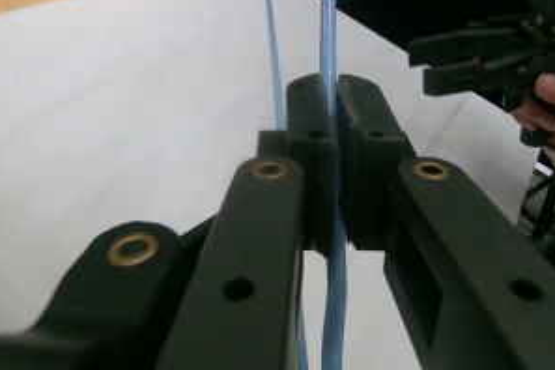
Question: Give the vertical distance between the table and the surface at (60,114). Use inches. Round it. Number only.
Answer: 0

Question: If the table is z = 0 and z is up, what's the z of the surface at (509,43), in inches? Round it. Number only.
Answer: 5

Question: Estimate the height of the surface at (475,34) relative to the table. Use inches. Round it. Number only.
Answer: 5

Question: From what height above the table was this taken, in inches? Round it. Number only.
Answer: 10

